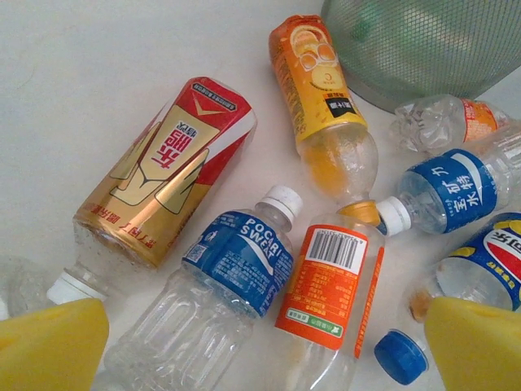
When passing the loose blue cap at (400,355) over to the red-and-gold bottle at (172,174), does the object travel rightward in the photo?
no
If the robot pushed the loose blue cap at (400,355) sideways toward the blue-labelled Pocari Sweat bottle at (237,261), would it push to the left or right, as seen by the camera?
left
If someone claimed the loose blue cap at (400,355) is larger than the amber orange bottle at (321,90), would they be in error?
yes
If I put my fingers on the right side of the amber orange bottle at (321,90), from the camera's view, are they between the amber orange bottle at (321,90) and the red-and-gold bottle at (172,174)?
no
If the image is covered over from the top downward, is the blue-labelled Pocari Sweat bottle at (237,261) hidden before the red-and-gold bottle at (172,174)?
no
Reading the image from left to right, which do you come to first, the blue-labelled Pocari Sweat bottle at (237,261) or the Pepsi bottle at (496,257)?
the blue-labelled Pocari Sweat bottle
